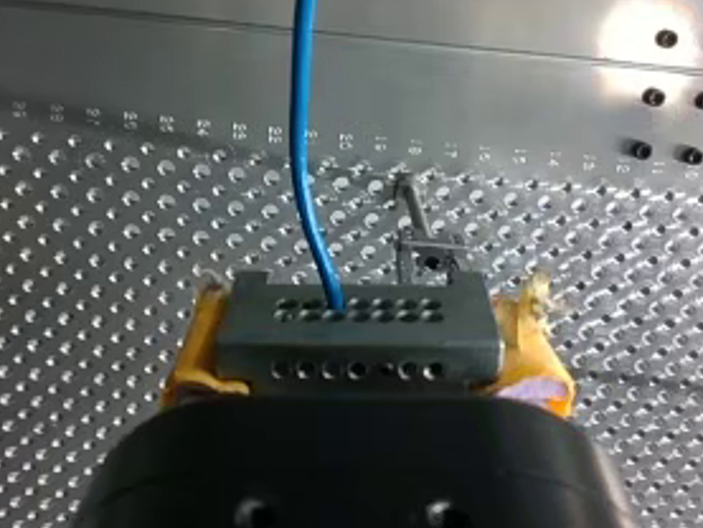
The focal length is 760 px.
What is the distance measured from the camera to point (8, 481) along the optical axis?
0.55m

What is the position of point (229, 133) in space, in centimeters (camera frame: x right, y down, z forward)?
(-7.2, -7.8, 45.8)

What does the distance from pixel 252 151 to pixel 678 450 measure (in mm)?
359

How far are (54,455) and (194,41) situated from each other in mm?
306

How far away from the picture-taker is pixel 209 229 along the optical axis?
0.48 m

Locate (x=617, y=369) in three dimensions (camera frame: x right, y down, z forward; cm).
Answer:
(17.9, 7.1, 51.0)

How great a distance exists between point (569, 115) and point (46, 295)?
0.35 m

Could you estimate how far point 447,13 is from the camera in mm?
432

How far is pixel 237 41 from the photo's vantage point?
439 millimetres

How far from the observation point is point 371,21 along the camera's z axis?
1.424 ft

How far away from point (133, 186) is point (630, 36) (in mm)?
304

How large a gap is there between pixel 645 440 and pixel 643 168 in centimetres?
19.6

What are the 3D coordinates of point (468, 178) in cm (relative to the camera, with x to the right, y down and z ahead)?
(7.1, -5.2, 46.7)

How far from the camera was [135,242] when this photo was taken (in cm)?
48.3

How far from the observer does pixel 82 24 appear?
437mm

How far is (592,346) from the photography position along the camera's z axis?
0.51 meters

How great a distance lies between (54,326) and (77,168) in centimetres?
11.0

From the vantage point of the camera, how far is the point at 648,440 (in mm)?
530
